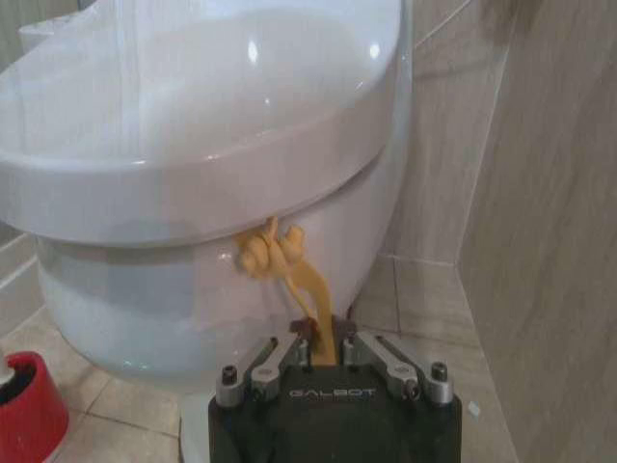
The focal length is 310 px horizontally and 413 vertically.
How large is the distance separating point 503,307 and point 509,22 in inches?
18.67

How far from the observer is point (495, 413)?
582 mm

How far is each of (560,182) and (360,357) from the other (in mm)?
537

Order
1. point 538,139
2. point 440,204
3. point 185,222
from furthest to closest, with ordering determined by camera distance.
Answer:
point 440,204 > point 538,139 > point 185,222

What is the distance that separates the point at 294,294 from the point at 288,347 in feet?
0.150

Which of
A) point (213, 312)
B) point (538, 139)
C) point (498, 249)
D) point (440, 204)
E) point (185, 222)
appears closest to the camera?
point (185, 222)

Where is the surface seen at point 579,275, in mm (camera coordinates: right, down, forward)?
(395, 43, 455)

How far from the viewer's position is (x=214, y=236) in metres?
0.168

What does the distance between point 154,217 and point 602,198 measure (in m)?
0.553

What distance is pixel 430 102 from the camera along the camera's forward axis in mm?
784

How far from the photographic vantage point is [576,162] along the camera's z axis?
1.582 ft

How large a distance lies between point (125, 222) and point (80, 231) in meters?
0.024

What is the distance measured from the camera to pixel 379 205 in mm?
275

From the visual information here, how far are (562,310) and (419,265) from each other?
1.393 ft

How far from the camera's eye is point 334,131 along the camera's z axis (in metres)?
0.195

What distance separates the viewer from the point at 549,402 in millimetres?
492

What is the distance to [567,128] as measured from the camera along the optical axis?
20.01 inches

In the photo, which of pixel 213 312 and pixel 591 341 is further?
pixel 591 341

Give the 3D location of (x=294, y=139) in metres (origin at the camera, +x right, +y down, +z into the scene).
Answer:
(-0.009, -0.041, 0.175)

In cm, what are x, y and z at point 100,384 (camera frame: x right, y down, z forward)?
(-39.8, 21.0, 58.7)

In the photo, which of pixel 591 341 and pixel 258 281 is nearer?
pixel 258 281

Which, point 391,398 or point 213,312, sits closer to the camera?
point 391,398

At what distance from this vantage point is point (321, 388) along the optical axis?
133 mm
